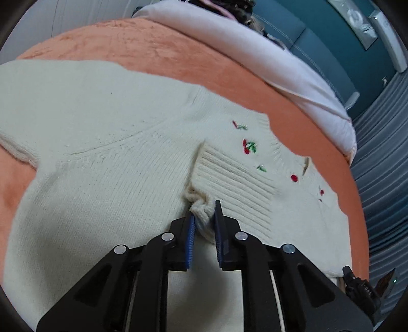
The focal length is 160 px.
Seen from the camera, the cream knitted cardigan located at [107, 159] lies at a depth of 9.7 cm.
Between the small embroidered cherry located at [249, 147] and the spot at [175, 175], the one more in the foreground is the spot at [175, 175].
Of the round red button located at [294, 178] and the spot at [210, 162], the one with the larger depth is the round red button located at [294, 178].
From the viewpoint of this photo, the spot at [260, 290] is 4.1 cm away.
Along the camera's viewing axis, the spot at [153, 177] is 11.0 cm out.
